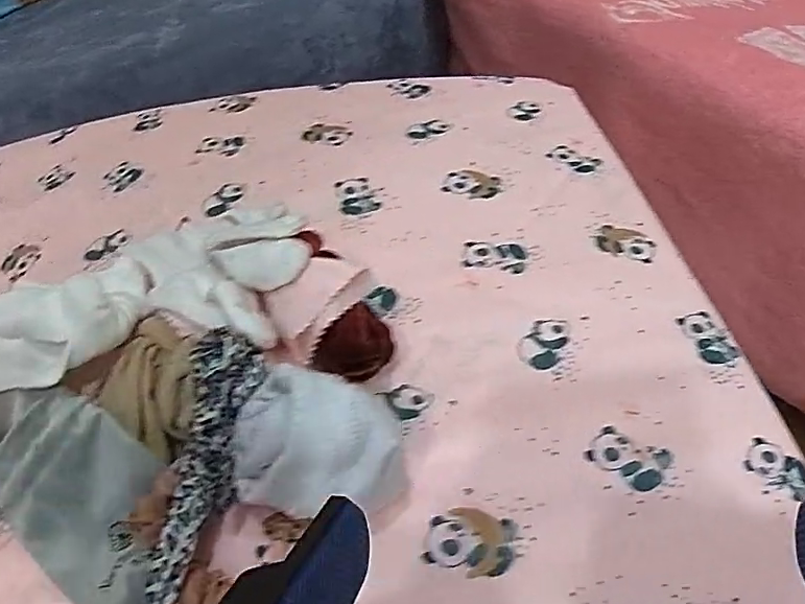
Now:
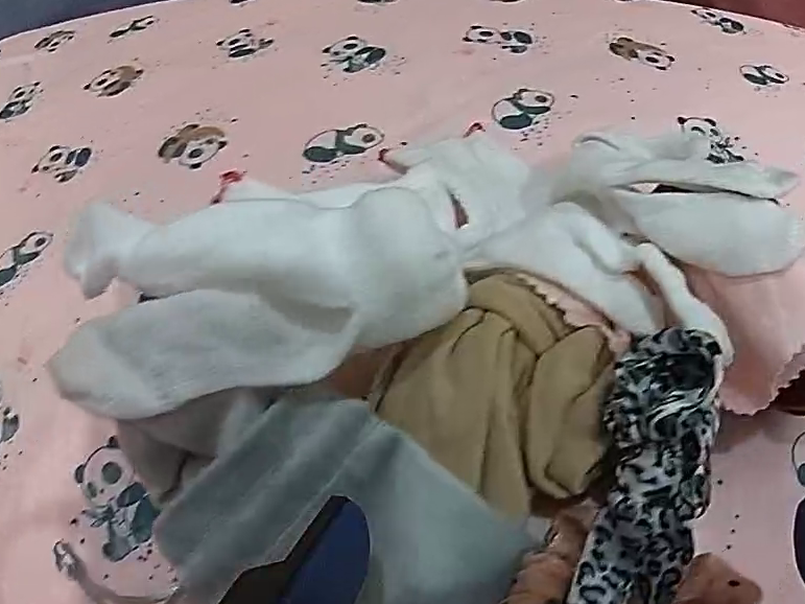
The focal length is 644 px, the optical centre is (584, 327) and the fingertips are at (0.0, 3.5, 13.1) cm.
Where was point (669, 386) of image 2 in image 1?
[208, 361]
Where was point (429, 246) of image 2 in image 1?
[96, 302]
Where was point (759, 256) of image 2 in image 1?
[276, 276]
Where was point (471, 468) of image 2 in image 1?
[134, 427]
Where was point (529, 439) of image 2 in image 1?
[160, 407]
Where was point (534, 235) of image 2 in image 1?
[170, 287]
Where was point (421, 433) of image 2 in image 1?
[112, 409]
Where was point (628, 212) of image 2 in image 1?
[221, 263]
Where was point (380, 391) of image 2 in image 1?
[97, 388]
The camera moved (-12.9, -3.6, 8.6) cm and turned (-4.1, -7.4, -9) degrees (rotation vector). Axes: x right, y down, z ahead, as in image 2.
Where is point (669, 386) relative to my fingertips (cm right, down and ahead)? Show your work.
Same point in image 1: (208, 361)
Lens distortion: too large to triangulate
Depth by eye ~ 14.2 cm
Right of the camera = (x - centre x) * depth / focal length = (669 - 584) * 14.2 / 644 = 1.9 cm
Down from the camera = (y - centre y) * depth / focal length = (386 - 327) * 14.2 / 644 = 1.3 cm
Offset = (right, down, depth) - fingertips = (1.9, 1.3, 14.2) - (0.0, 3.5, 13.1) = (1.9, -2.2, 1.1) cm
Would closing now pinch that exact spot? no
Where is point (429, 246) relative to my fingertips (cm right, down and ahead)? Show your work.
Same point in image 1: (96, 302)
Lens distortion: too large to triangulate
Depth by eye ~ 14.1 cm
Right of the camera = (x - centre x) * depth / focal length = (429 - 584) * 14.1 / 644 = -3.4 cm
Down from the camera = (y - centre y) * depth / focal length = (246 - 327) * 14.1 / 644 = -1.8 cm
Offset = (right, down, depth) - fingertips = (-3.4, -1.8, 14.1) - (0.0, 3.5, 13.1) = (-3.4, -5.3, 1.0) cm
Would closing now pinch that exact spot? no
